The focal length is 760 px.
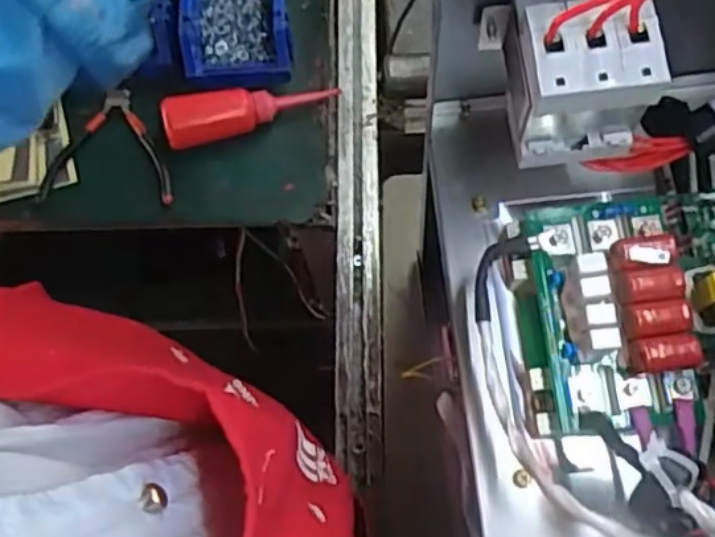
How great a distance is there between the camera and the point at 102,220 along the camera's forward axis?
74.2 cm

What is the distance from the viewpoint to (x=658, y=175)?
42.5cm

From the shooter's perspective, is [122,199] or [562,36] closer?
[562,36]

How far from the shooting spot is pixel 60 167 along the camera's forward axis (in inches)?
29.36

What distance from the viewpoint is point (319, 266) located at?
1126mm

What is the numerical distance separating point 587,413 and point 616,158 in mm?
133

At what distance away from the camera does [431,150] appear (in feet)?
1.504

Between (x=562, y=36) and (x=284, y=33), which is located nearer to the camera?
(x=562, y=36)

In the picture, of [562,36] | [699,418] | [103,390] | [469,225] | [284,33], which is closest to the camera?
[103,390]

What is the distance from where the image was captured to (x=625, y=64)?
1.038 feet

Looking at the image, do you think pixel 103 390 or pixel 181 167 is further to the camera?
pixel 181 167

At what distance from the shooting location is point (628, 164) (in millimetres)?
392

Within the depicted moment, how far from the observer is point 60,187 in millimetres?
736

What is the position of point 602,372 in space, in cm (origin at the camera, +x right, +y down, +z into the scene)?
(12.0, 5.1, 37.2)

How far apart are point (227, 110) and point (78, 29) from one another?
31.4 cm

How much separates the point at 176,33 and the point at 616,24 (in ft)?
1.722

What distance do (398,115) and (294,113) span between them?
1.181 ft

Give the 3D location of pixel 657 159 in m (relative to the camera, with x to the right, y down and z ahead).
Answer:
(0.153, -0.056, 0.385)

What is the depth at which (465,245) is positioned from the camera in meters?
0.434

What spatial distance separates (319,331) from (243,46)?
1.719 feet

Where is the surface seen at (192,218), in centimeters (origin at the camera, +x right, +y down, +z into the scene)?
(-16.0, -4.8, 74.0)

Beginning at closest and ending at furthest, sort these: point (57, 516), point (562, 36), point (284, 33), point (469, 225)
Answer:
point (57, 516), point (562, 36), point (469, 225), point (284, 33)

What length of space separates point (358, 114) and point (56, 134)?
302mm
